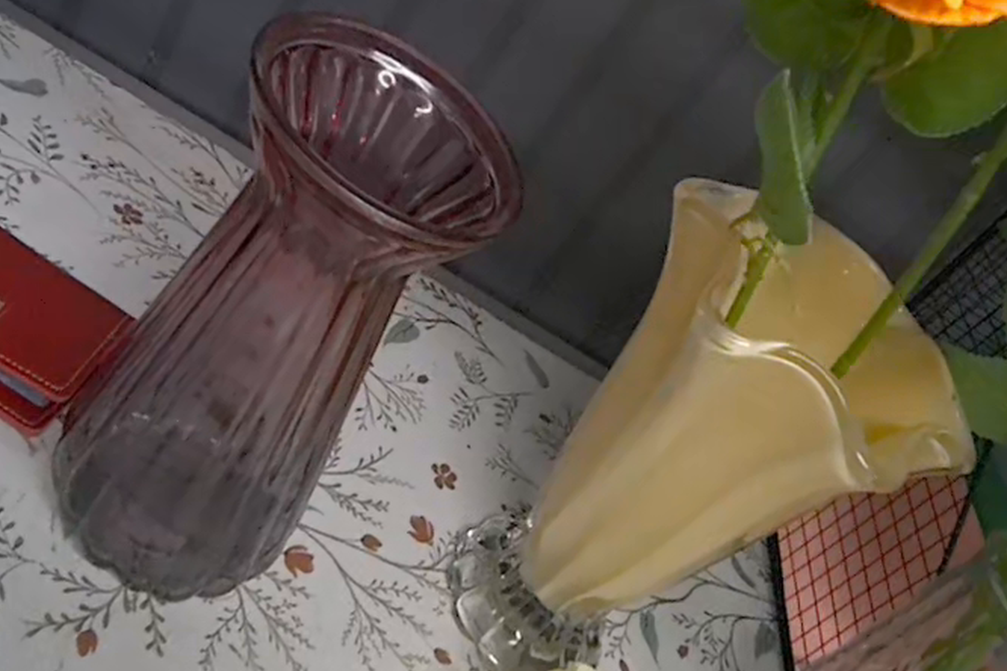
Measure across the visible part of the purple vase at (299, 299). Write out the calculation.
Real span ≈ 22.0 cm
Edges: (151, 595), (421, 57)
Apparent span = √((421 − 151)² + (595 − 57)²) = 602 px
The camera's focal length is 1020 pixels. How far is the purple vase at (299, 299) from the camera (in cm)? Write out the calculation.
Distance = focal length × real span / apparent span = 1020 × 22.0 / 602 = 37.3 cm
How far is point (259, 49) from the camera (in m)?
0.305
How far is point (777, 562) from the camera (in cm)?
67.4
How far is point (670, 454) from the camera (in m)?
0.400
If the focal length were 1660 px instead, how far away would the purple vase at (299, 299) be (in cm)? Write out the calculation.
Distance = focal length × real span / apparent span = 1660 × 22.0 / 602 = 60.7 cm
